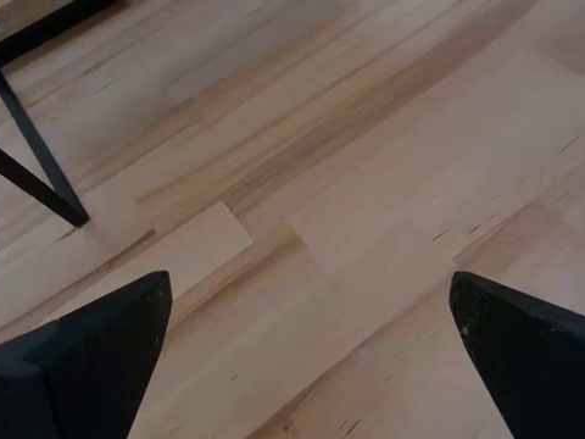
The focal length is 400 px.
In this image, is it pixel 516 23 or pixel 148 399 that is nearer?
pixel 148 399

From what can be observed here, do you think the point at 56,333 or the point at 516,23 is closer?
the point at 56,333

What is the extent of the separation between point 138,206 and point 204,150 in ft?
0.21

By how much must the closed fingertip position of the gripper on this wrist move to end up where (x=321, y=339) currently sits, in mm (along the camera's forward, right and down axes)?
(131, 11, 53)

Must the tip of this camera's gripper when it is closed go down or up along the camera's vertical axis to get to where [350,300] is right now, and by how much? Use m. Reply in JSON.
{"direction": "down", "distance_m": 0.031}

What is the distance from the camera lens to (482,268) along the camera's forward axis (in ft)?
0.83

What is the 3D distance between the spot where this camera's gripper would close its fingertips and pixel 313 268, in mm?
150

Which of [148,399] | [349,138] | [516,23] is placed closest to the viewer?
[148,399]

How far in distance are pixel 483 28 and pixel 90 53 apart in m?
0.34

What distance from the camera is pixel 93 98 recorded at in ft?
1.08

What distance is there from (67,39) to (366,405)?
1.306ft

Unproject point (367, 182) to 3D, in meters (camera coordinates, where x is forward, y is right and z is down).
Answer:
(0.282, 0.053, -0.026)

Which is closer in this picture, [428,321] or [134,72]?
[428,321]

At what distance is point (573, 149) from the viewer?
282mm

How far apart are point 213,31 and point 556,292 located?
1.095 feet

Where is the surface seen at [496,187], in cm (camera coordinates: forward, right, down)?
(27.4, 14.0, -2.2)

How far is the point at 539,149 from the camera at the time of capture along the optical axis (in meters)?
0.28

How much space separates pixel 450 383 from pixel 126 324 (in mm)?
206

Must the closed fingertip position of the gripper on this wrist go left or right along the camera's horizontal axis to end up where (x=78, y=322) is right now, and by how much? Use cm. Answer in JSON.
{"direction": "left", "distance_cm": 4.6}

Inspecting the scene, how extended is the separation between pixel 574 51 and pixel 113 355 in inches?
15.23

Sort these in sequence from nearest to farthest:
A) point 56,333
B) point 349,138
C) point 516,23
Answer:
point 56,333
point 349,138
point 516,23

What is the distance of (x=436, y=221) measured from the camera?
267 millimetres

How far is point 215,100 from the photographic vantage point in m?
0.32

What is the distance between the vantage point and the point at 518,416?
8.3 cm

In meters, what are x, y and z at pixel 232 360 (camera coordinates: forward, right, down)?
(0.239, -0.037, 0.086)

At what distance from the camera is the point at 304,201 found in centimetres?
27.9

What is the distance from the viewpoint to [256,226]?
274mm
